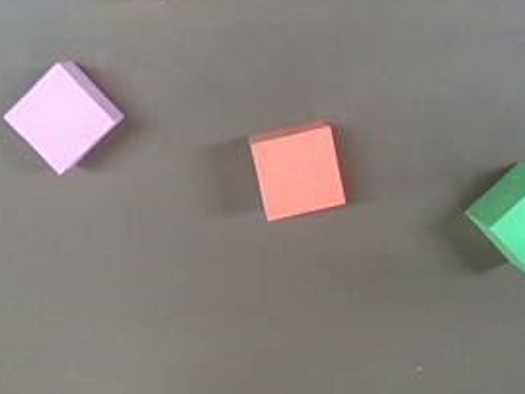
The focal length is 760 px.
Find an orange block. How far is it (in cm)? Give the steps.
Location: (295, 158)
Edge pixels: (288, 127), (307, 210)
Span in pixels = √((307 − 288)² + (210 − 127)²) = 85 px
Physical span ≈ 6.5 cm
Distance = focal length × physical span / span in pixels = 760 × 6.5 / 85 = 58.1 cm
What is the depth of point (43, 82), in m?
0.568
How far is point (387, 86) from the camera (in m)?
0.618
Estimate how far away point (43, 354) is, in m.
0.661
